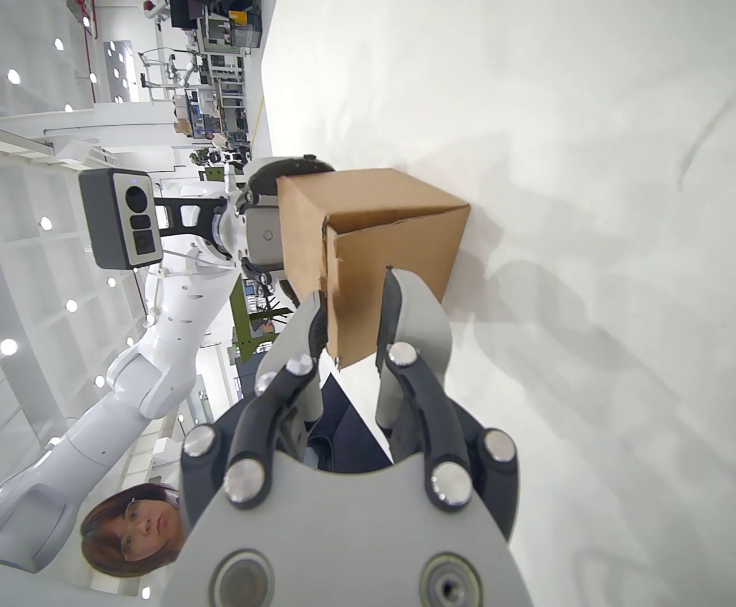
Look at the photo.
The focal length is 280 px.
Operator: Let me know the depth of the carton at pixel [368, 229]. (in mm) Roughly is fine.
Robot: 113
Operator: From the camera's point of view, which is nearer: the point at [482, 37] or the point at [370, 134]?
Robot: point at [482, 37]
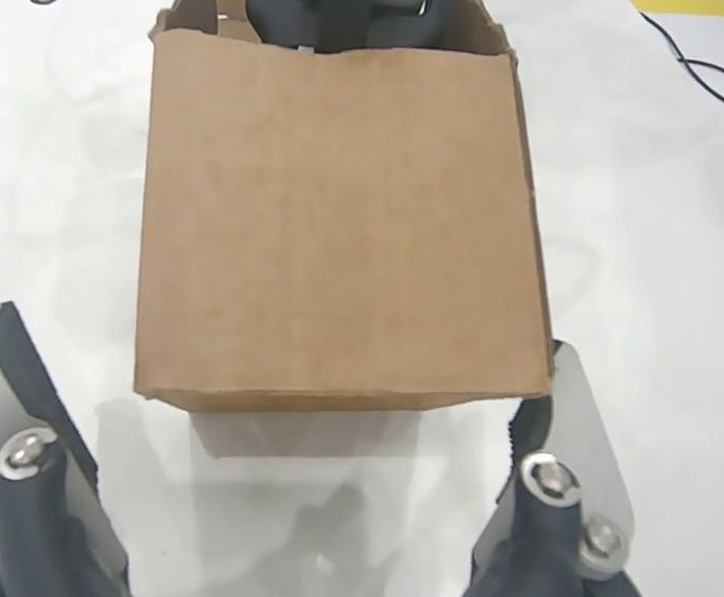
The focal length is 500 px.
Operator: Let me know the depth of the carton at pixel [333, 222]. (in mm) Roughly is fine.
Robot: 101
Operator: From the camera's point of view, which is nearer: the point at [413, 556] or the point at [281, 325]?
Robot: point at [281, 325]
